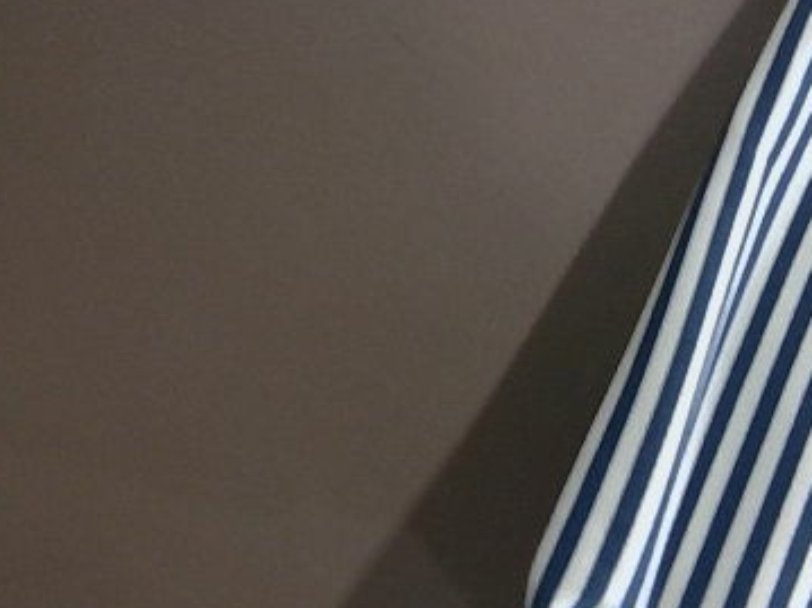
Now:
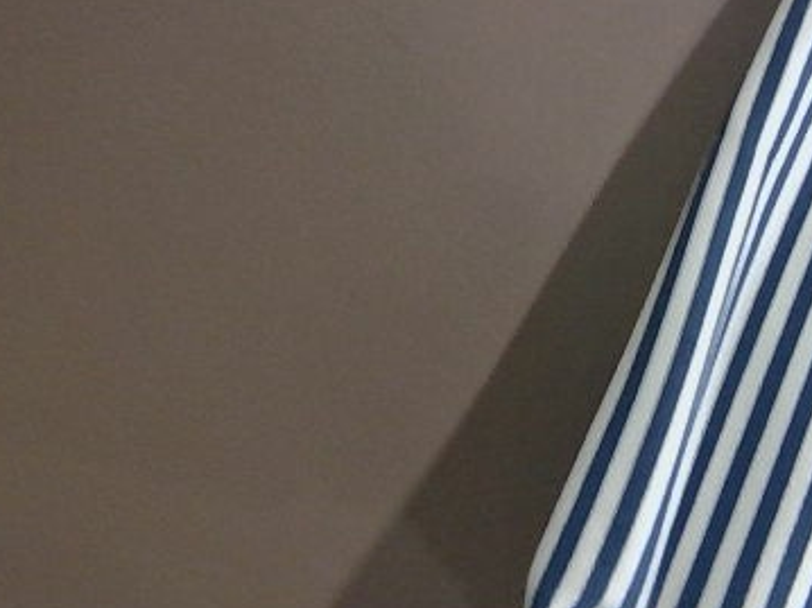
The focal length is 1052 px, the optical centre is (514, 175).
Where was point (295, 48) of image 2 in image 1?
[300, 51]
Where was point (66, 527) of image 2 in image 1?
[69, 535]
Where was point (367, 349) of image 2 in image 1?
[373, 355]
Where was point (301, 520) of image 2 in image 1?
[306, 529]
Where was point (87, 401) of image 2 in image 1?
[89, 407]
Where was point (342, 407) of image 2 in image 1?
[348, 415]
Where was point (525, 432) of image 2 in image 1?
[533, 440]
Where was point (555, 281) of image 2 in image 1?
[563, 287]
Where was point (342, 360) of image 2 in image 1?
[348, 367]
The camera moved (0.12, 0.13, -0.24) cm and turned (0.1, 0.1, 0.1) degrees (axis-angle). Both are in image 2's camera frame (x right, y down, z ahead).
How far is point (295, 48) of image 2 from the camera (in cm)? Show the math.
Match in image 1: (300, 51)
Lens distortion: small
Without the rotation = (300, 51) rotated by (-0.1, -0.1, -0.1) degrees = (298, 53)
Parallax in y = 53 - 48 = 5 px, too small to triangulate
Depth: about 20.0 cm
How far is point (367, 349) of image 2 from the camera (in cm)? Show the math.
Match in image 1: (373, 355)
Lens distortion: small
Without the rotation = (373, 355) rotated by (-0.1, -0.1, -0.1) degrees = (371, 357)
Parallax in y = 357 - 349 = 8 px, too small to triangulate
Depth: about 19.5 cm
